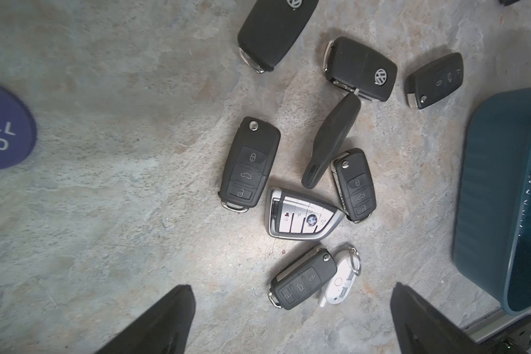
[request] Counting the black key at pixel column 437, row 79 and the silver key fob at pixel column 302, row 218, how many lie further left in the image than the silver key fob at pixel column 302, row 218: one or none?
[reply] None.
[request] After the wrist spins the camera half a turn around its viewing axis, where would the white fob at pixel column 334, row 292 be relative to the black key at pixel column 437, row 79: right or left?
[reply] Right.
